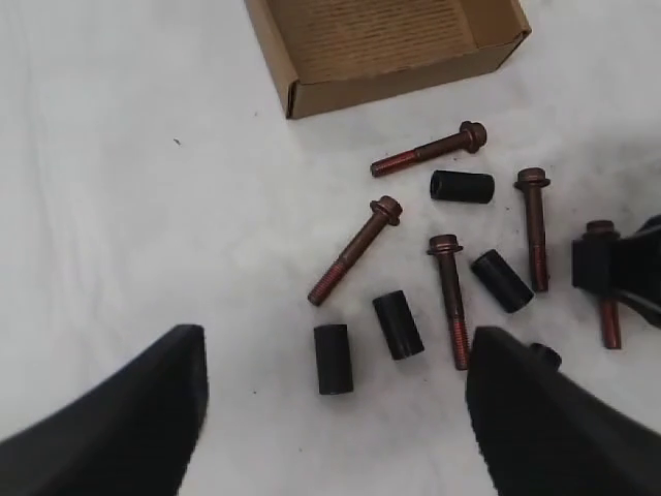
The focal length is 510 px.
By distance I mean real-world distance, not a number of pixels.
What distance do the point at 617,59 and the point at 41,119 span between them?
37.2 centimetres

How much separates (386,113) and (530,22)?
0.433 feet

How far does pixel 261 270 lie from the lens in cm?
27.6

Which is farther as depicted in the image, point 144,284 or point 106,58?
point 106,58

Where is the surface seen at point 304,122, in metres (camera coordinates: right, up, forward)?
(-0.016, 0.062, 0.306)

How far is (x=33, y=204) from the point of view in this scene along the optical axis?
267 mm

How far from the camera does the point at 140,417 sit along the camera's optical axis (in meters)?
0.084

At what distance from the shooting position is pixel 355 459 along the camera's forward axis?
0.258 m

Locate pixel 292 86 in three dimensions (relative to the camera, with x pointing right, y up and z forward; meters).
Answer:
(-0.021, 0.075, 0.273)

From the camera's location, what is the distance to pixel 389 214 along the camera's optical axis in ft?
0.930

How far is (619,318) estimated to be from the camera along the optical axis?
0.304 meters

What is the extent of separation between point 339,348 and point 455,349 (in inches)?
2.61

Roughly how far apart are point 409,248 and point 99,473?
0.783 ft

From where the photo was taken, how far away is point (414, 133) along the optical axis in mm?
317

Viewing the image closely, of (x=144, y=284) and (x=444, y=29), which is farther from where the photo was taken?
(x=444, y=29)

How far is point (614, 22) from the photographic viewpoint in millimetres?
371

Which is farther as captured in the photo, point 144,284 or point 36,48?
point 36,48
